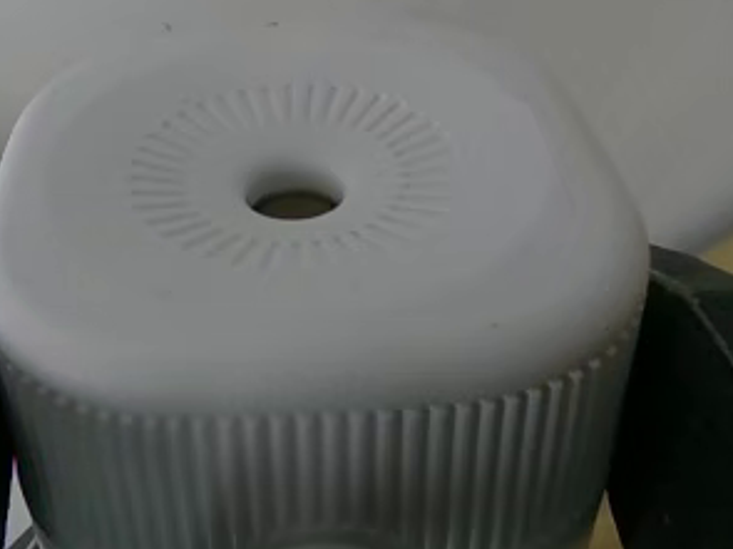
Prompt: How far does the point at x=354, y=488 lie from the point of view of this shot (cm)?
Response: 7.3 centimeters

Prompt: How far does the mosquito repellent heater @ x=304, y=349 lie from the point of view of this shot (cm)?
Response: 6.9 centimeters

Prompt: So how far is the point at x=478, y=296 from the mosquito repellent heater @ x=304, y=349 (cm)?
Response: 1.3 centimeters

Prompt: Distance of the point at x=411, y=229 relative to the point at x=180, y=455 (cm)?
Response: 2.5 centimeters

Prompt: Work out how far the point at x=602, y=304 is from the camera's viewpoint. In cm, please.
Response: 7.5 centimeters

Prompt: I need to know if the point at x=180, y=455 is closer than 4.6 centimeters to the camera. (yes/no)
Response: no

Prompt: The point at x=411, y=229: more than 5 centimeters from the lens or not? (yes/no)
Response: yes

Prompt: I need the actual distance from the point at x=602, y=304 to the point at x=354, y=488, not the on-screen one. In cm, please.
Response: 2.2 centimeters

